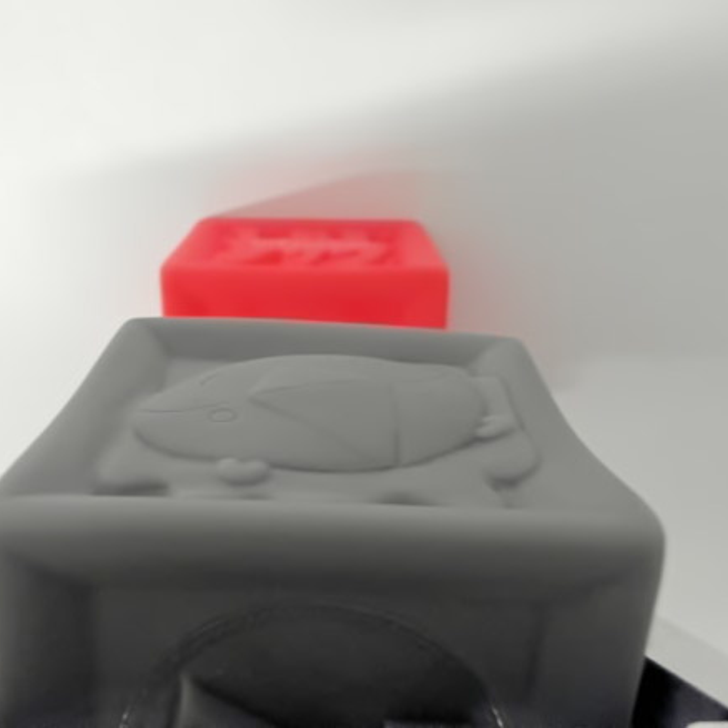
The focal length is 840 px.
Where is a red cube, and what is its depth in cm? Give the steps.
Pixel: (311, 270)
Edges: (165, 262), (447, 275)
Span in the image = √((447 - 165)² + (275 - 262)²) = 282 px
Real span ≈ 5.2 cm
Distance = focal length · real span / span in the image = 840 · 5.2 / 282 = 15.5 cm
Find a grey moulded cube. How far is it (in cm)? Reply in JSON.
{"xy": [278, 524], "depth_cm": 7.2}
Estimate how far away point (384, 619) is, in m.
0.075
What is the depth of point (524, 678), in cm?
7.8
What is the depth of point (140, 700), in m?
0.079
